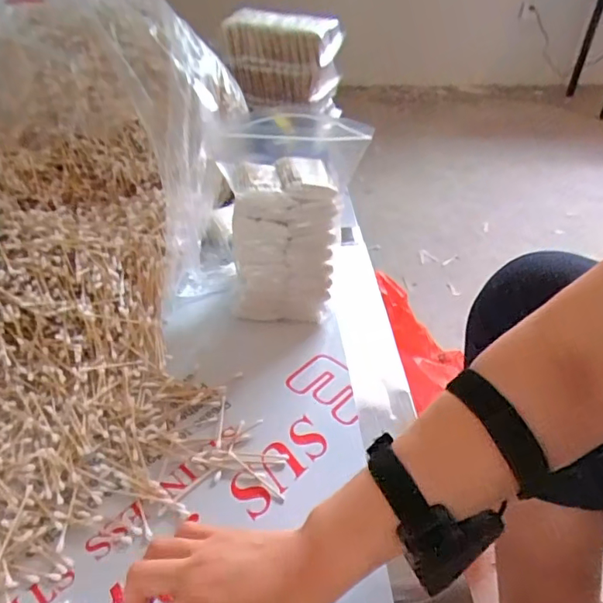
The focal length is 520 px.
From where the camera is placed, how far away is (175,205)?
0.677 metres

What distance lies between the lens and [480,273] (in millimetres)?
1588

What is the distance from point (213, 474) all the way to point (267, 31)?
867 mm

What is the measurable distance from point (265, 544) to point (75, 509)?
0.644ft

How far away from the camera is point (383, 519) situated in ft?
1.089

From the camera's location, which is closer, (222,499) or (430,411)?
(430,411)

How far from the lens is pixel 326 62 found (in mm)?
1065

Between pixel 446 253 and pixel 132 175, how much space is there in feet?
3.635

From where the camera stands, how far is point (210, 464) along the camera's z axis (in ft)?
1.609

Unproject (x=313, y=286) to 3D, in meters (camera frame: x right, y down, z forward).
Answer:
(0.015, -0.018, 0.634)

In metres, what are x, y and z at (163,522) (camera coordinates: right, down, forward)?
(-0.117, 0.188, 0.448)

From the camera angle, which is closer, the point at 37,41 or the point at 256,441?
the point at 256,441

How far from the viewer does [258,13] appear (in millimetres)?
1058

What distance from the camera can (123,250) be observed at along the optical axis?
2.047 feet

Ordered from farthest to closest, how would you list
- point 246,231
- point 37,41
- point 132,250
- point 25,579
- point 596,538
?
point 37,41 → point 132,250 → point 246,231 → point 596,538 → point 25,579

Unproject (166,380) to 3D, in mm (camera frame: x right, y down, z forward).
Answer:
(-146, 85, 566)

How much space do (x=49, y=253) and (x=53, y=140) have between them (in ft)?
0.806

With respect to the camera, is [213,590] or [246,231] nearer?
[213,590]

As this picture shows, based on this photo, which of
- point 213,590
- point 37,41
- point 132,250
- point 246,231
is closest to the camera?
point 213,590

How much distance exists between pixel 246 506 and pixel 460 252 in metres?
1.340

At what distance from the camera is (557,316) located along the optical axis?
310 mm

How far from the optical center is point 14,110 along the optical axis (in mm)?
772

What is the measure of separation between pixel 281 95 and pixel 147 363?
741 millimetres
